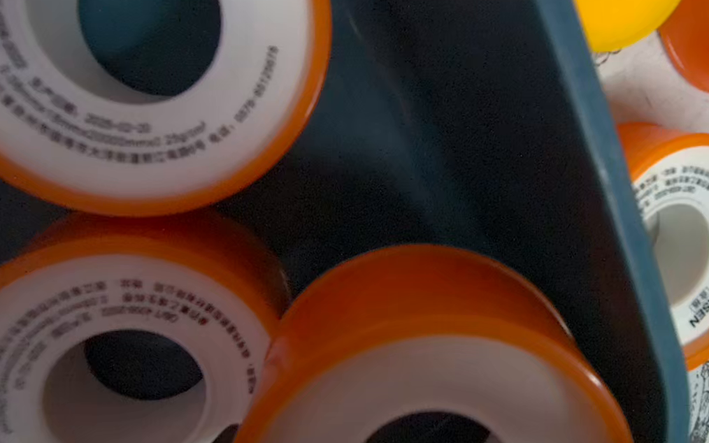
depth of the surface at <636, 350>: 3.3 in
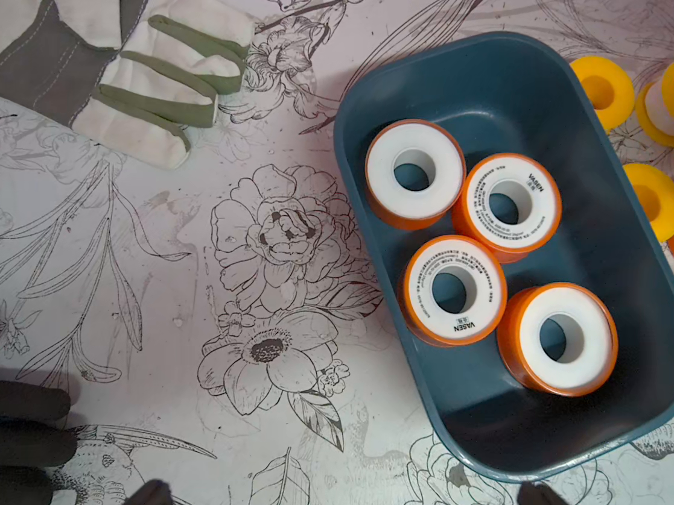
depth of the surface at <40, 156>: 12.7 in
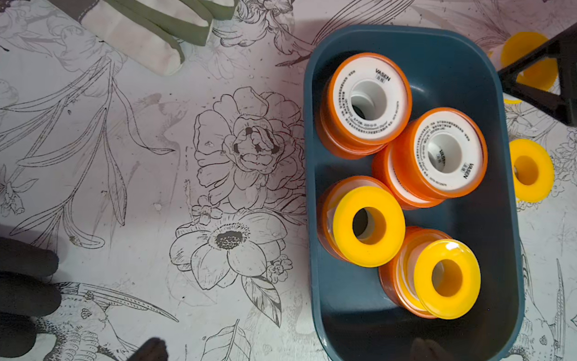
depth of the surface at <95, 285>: 10.0 in
